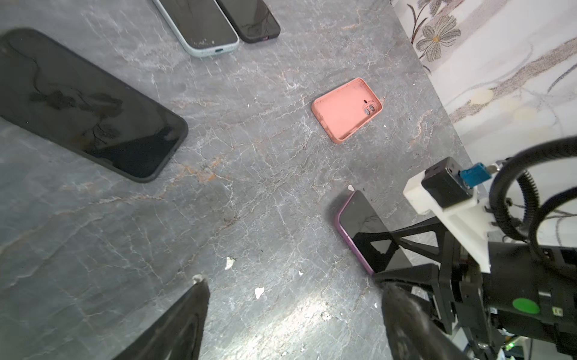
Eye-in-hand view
- lateral gap from the gripper to the dark-cased phone at 63,99: 199 mm to the left
- lateral gap from the gripper to the bare purple-edged phone at 359,224: 88 mm to the right
- lateral gap from the gripper to the salmon-pink phone case at 345,108: 92 mm to the right
- the dark-cased phone at 63,99 distance along gripper axis: 126 mm
- remaining gripper advance to the bare purple-edged phone at 359,224: 150 mm
- the salmon-pink phone case at 345,108 vert. offset from the gripper's centerline, wrist cam: 33 mm up
- EE vertical move in image to aim at the dark-cased phone at 63,99: up
- forward end effector travel left to the salmon-pink phone case at 345,108: 297 mm
